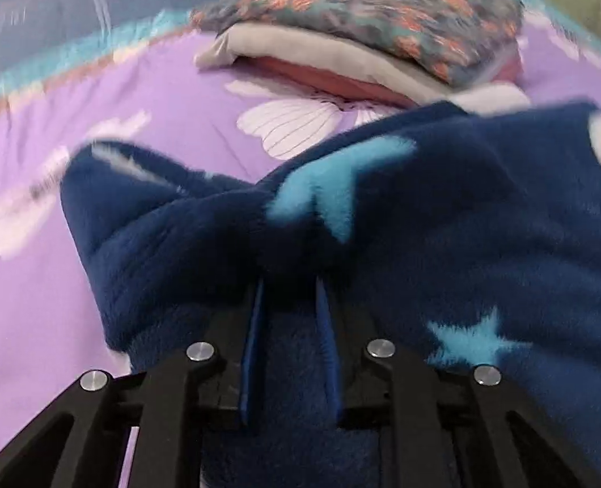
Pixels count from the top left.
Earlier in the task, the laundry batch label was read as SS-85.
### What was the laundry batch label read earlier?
It was SS-85.

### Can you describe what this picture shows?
A two-fingered black gripper is at a soft, dark fabric item with star shapes on it, lying on a flowered bed cover with a folded stack of fabric behind.

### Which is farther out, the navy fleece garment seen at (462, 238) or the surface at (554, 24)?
the surface at (554, 24)

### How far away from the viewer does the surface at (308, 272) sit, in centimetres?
10.8cm

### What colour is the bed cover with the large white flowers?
The bed cover is purple.

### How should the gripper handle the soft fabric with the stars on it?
Pinch a raised fold firmly and lift it slowly so the fabric doesn't slip or drag the bed cover along.

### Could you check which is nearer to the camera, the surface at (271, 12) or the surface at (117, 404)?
the surface at (117, 404)

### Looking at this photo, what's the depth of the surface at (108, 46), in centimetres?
47.8cm

